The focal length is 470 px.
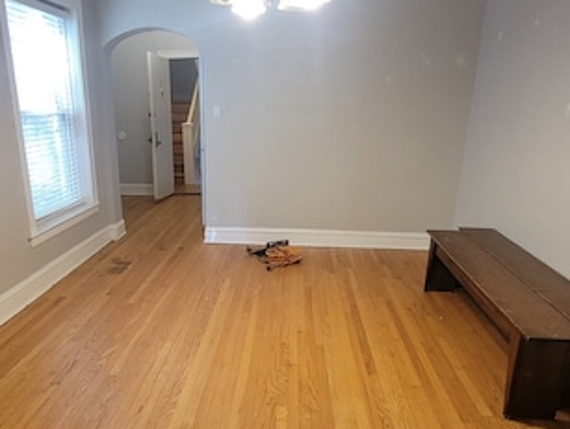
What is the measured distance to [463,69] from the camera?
4.53m

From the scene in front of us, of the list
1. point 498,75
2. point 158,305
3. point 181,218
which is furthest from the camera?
point 181,218

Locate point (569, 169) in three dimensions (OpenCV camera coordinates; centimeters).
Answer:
(160, -22, 283)

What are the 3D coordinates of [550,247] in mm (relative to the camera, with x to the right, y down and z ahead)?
(1599, 230, 2957)

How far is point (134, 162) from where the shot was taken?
23.8 ft

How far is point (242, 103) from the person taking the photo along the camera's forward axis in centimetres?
461

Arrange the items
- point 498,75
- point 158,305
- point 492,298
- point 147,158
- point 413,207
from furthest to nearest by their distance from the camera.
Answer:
point 147,158 > point 413,207 > point 498,75 > point 158,305 > point 492,298

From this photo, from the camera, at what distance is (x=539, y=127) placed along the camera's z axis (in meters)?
3.25

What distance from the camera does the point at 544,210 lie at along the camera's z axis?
3.07 m

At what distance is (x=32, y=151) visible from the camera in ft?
11.6

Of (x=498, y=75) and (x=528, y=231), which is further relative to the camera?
(x=498, y=75)

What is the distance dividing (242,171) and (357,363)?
2.61 meters

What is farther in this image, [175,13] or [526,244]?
[175,13]

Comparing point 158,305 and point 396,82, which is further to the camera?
point 396,82

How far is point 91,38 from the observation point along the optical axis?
436 cm

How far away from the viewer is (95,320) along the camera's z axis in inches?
118

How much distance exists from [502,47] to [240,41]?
7.15 feet

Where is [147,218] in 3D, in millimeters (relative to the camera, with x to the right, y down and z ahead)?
(-1747, 87, 5881)

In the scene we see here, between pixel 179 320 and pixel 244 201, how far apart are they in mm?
1961

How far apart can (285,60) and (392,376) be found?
3.10 meters

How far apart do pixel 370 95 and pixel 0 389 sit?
12.4 ft

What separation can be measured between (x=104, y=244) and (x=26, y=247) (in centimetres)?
135

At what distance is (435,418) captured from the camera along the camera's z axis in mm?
2137
